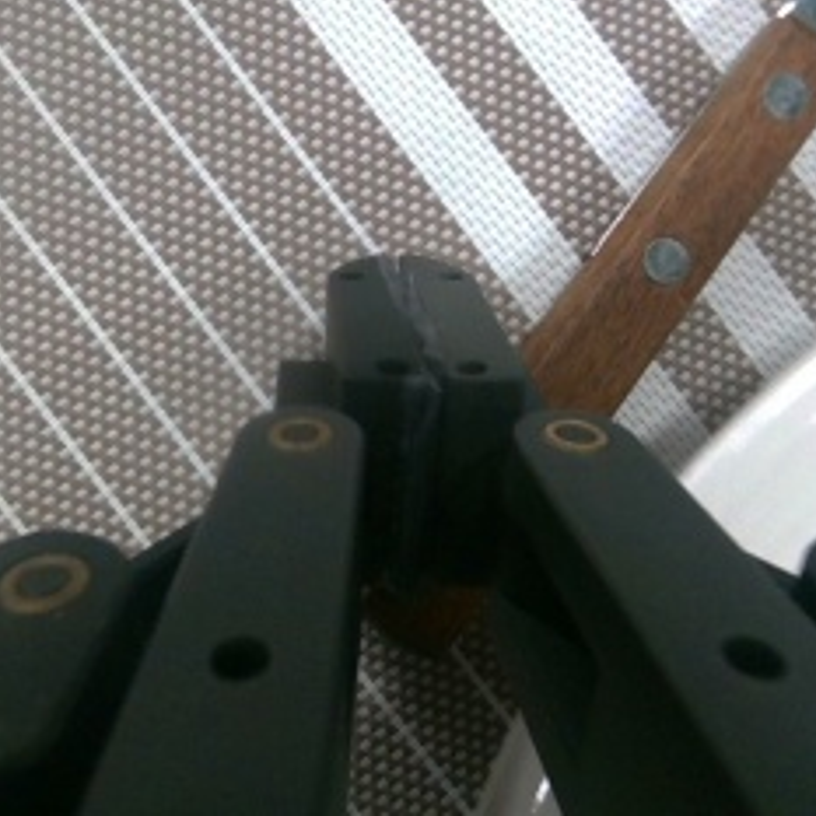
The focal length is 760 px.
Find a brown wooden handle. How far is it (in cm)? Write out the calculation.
Location: (593, 344)
Edges: (644, 188), (725, 250)
Size in the image = sqrt((725 - 644)**2 + (250 - 188)**2) = 102 px
True size ~ 1.3 cm
Distance = focal length * true size / size in the image = 760 * 1.3 / 102 = 9.7 cm
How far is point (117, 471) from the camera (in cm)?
10.5
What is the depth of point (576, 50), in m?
0.109
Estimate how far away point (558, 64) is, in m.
0.109
